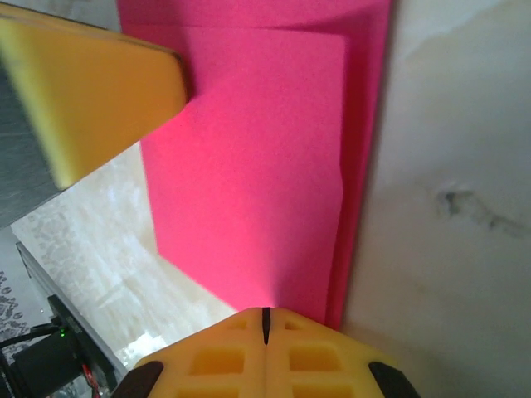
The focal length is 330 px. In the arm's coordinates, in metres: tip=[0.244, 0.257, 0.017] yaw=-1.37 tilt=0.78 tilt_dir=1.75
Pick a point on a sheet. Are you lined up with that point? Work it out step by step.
Sheet: pixel (249, 166)
Where the gripper would land if lowered vertically: (284, 312)
Offset right in the picture ≈ -0.014 m
Offset up in the picture ≈ 0.043 m
Picture right, in the arm's axes = (cos(yaw), sin(yaw)) = (cos(-1.37), sin(-1.37)) = (0.199, -0.980)
Picture up, in the arm's axes = (-sin(yaw), cos(yaw)) = (0.980, 0.199)
Move = offset right × picture right + offset up × picture up = -0.014 × (0.199, -0.980) + 0.043 × (0.980, 0.199) = (0.039, 0.022) m
Target = tip + move = (0.244, 0.257) + (0.039, 0.022) = (0.283, 0.279) m
Distance to move = √(0.039² + 0.022²) = 0.045 m
Lined up (within 0.02 m)? 0.045 ≥ 0.02, so no
